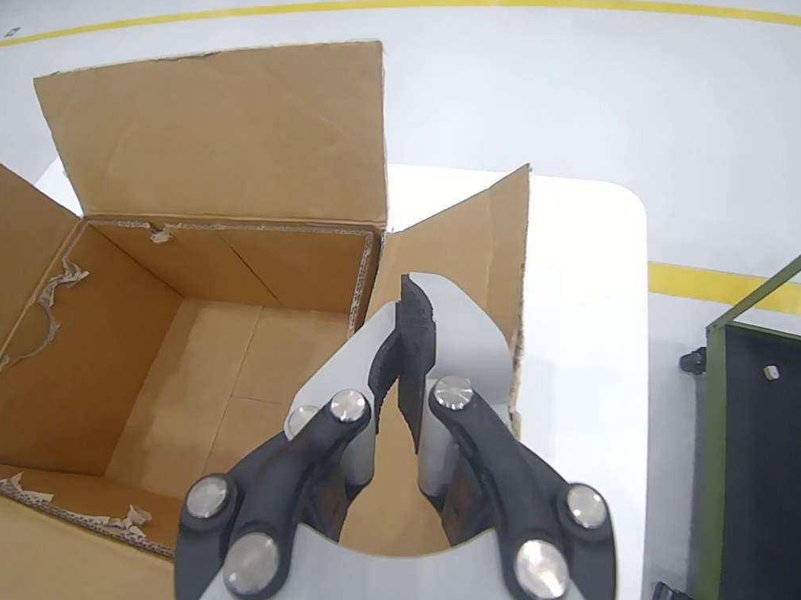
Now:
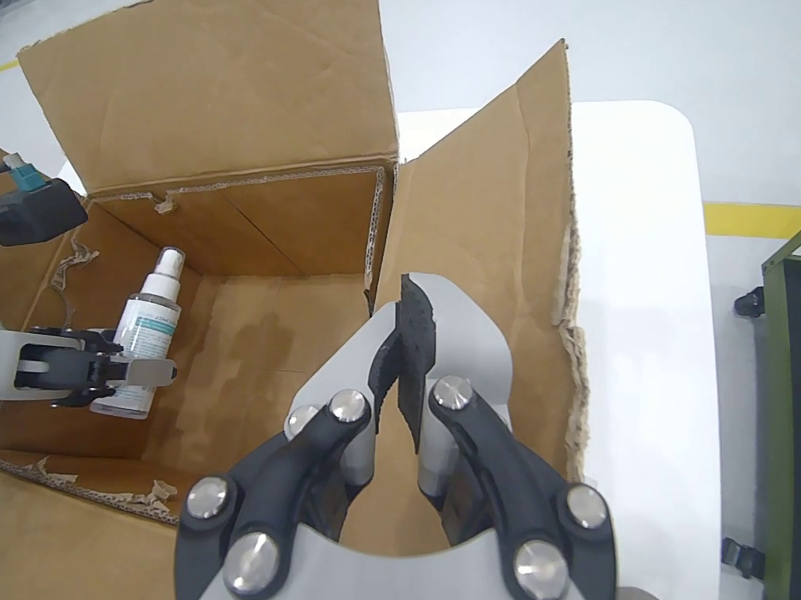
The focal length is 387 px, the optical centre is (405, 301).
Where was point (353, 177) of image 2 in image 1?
[344, 237]
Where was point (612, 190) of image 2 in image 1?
[572, 261]
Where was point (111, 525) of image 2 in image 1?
[88, 546]
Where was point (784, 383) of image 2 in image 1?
[719, 439]
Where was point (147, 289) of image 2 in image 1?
moved
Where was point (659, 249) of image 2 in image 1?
[608, 318]
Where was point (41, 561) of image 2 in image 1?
[16, 576]
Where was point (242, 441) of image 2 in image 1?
[207, 466]
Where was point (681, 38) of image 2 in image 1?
[652, 110]
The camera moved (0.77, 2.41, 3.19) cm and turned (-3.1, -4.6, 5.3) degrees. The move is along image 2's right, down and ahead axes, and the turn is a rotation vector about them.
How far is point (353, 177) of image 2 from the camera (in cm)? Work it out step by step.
Match in image 1: (344, 237)
Lens distortion: small
With the camera's turn undone = (344, 237) rotated by (3.1, 4.6, -5.3) degrees = (368, 221)
Shift in y = 221 - 177 = 44 px
Pixels from centre = 221 - 301 = -80 px
Depth = (focal length × move down - pixels from centre × move ahead) / shift = (387 × 2.41 - (-80) × 3.19) / 44 = (932.67 - (-255.2)) / 44 = 1187.87 / 44 = 27.0 cm
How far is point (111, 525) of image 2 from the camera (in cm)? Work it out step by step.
Match in image 1: (88, 546)
Lens distortion: too large to triangulate
Depth ≈ 20.6 cm
